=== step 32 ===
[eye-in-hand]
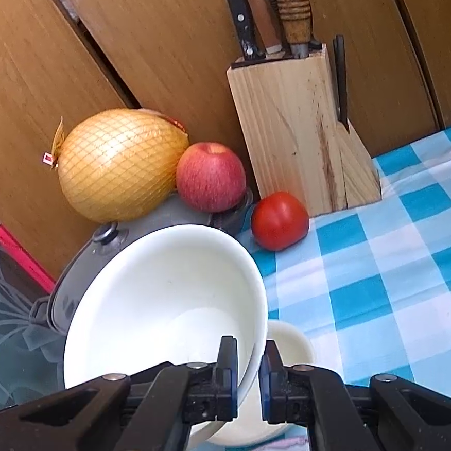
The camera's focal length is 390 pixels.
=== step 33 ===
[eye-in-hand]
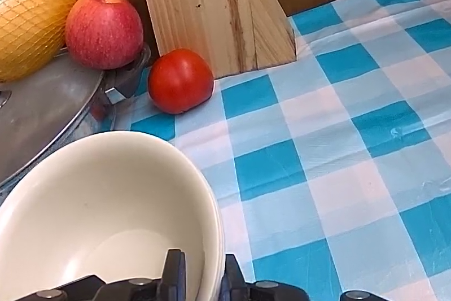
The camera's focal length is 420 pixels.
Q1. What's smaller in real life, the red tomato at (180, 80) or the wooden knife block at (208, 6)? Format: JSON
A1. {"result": "red tomato"}

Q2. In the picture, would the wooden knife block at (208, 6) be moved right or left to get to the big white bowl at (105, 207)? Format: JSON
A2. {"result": "left"}

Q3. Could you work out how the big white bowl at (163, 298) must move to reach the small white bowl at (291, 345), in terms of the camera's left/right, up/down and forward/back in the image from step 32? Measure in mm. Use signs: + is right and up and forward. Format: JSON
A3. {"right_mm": 82, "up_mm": -55, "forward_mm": 139}

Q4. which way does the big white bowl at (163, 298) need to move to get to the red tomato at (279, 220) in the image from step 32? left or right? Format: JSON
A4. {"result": "right"}

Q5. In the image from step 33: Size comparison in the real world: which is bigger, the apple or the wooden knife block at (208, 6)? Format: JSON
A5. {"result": "wooden knife block"}

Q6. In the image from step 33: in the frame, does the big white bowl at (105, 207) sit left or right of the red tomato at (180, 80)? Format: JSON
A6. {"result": "left"}

